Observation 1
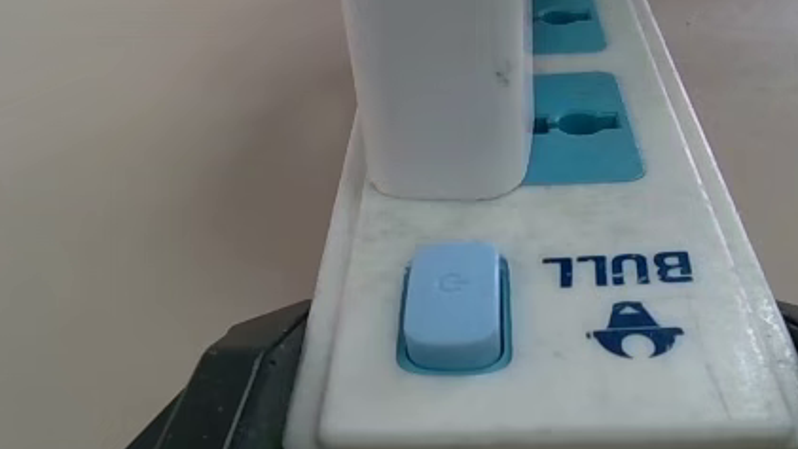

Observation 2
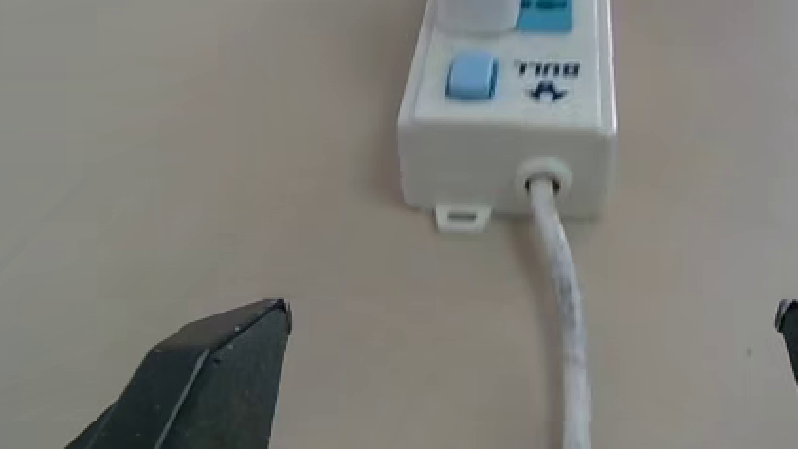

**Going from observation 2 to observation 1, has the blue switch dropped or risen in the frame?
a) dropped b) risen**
a)

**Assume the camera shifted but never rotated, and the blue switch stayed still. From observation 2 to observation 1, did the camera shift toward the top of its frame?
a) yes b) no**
a)

